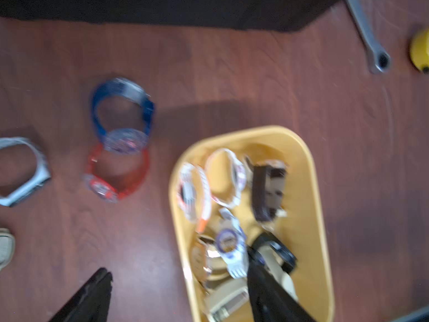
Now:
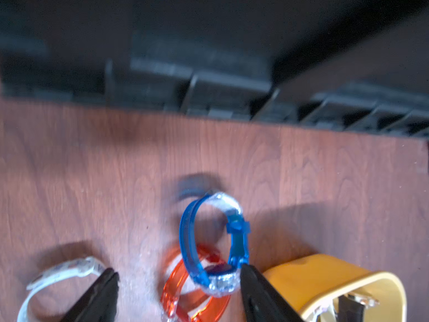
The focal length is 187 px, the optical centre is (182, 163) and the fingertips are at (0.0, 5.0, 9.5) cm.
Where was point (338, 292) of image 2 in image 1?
[227, 139]
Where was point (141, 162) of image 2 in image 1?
[60, 66]
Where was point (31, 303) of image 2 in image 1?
out of view
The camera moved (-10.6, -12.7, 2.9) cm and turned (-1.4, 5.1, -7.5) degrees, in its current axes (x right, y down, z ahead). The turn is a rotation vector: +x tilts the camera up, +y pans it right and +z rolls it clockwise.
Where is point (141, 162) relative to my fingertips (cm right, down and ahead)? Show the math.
Match in image 1: (60, 66)
Lens distortion: small
Without the rotation = (60, 66) rotated by (1.4, -5.1, 7.5) degrees = (48, 36)
Parallax in y = 36 - 162 = -126 px
Pixels from centre = 36 - 163 = -127 px
Depth = (focal length * move down - pixels from centre * move ahead) / parallax = (187 * (-12.7) - (-127) * 2.9) / (-126) = (-2374.9 - (-368.3)) / (-126) = -2006.6 / (-126) = 15.9 cm
Right of the camera = (x - centre x) * depth / focal length = (141 - 182) * 15.9 / 187 = -3.5 cm
Down from the camera = (y - centre y) * depth / focal length = (162 - 163) * 15.9 / 187 = -0.1 cm
From the fingertips = (right, down, depth) - fingertips = (-3.5, -0.1, 15.9) - (0.0, 5.0, 9.5) = (-3.5, -5.1, 6.4) cm
Would the fingertips close on that exact spot? no
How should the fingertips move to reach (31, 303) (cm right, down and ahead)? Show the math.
Match in image 1: out of view, so can't triangulate
Depth ≈ 15.0 cm
Right of the camera ≈ -12.2 cm
Down from the camera ≈ 10.5 cm
From the fingertips = (right, down, depth) - fingertips = (-12.2, 10.5, 15.0) - (0.0, 5.0, 9.5) = (-12.2, 5.5, 5.5) cm
Would the fingertips close on that exact spot? no
